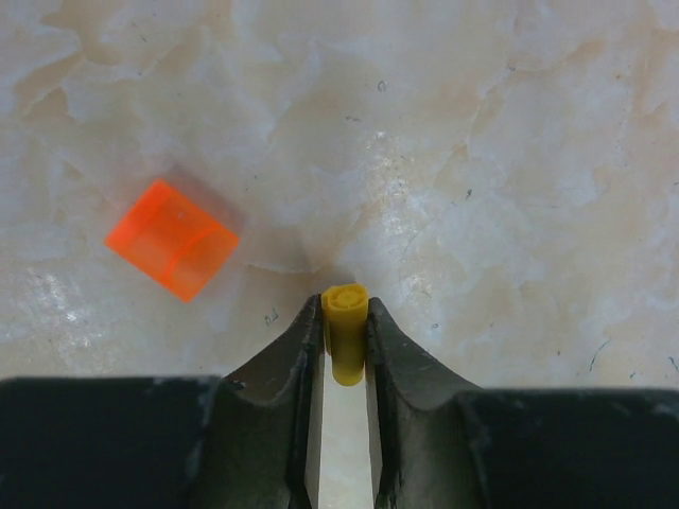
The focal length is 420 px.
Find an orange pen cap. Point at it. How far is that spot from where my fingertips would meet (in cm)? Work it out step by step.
Where the fingertips would meet: pixel (347, 308), depth: about 14.9 cm
Orange pen cap: pixel (168, 238), depth: about 12.5 cm
Forward = object depth - fingertip depth = 12.5 - 14.9 = -2.4 cm
Right of the fingertips: about -5.5 cm
Down from the fingertips: about -2.4 cm
Distance = sqrt(forward^2 + right^2 + down^2) = sqrt((-2.4)^2 + (-5.5)^2 + (-2.4)^2) = 6.5 cm
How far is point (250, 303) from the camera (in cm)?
14.8
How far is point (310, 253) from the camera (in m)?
0.148
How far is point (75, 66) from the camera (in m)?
0.118
